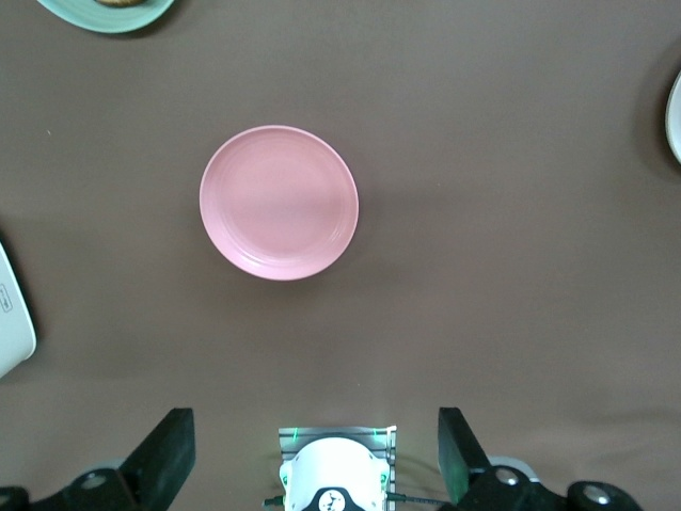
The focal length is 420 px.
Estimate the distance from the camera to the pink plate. 21.2 in from the camera.
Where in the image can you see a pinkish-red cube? I'd need a view that shows the pinkish-red cube, and this one doesn't.
